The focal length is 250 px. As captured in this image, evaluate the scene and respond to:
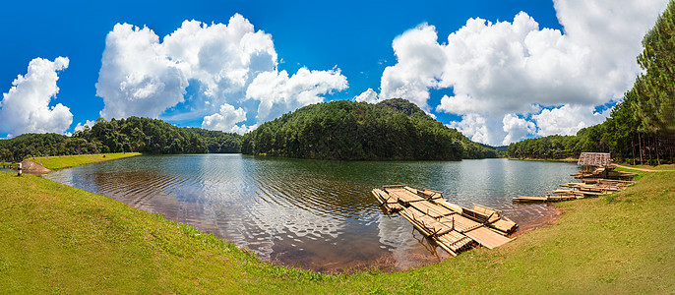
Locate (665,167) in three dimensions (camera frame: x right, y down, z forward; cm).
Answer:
(6204, 381, 4634)

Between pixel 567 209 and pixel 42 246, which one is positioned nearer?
pixel 42 246

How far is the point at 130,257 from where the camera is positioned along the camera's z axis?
28.6 feet

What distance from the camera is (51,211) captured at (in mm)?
9961

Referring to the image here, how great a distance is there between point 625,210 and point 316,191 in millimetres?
30966

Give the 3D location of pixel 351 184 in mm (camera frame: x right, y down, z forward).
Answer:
(2628, 6797, 45156)

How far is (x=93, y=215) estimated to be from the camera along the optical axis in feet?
34.3

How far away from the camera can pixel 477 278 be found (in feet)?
36.3

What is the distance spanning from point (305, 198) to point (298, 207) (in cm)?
488

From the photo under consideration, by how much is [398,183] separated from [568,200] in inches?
962

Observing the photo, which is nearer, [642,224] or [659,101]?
[642,224]

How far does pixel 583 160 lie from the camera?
57.8 meters

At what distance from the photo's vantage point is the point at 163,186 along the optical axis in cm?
3953

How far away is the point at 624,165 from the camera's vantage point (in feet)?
218

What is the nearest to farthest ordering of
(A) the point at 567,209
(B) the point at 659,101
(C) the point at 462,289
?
(C) the point at 462,289, (A) the point at 567,209, (B) the point at 659,101

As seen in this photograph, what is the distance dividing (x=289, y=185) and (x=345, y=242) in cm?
2603

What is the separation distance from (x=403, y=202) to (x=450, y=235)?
10.9m

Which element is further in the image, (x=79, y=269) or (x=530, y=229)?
(x=530, y=229)

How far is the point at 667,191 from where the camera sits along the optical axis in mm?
16094

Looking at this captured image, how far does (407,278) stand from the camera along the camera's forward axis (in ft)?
39.2

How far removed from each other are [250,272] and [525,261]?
13.0 metres

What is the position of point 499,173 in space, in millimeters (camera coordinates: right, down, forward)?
(46758, 7532, 70812)

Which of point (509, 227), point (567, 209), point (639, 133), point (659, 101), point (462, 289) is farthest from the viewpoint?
point (639, 133)
